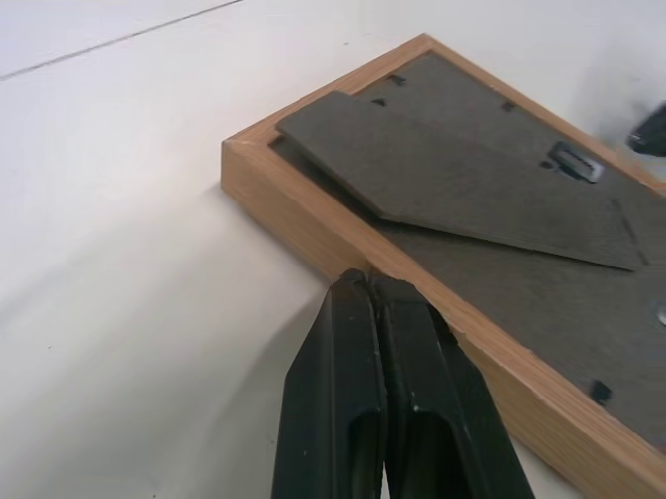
how far away is the fold-out stand seen at 437,173 from the camera in this shot
A rough figure will do.
119 millimetres from the camera.

How far from the fold-out stand seen at 437,173 is the point at 608,258? A rough figure will do.
Around 60 millimetres, point to point.

What's the distance from my viewpoint to the point at 420,156? A rough figure will do.
Around 122 millimetres.

How far would I have to move to get from the point at 470,233 to the point at 170,28 in a straight line? A rough figure will do.
Estimated: 165 millimetres.

Where along the depth axis is the point at 121,339, counting from the camera? A rough figure will do.
Around 105 millimetres.

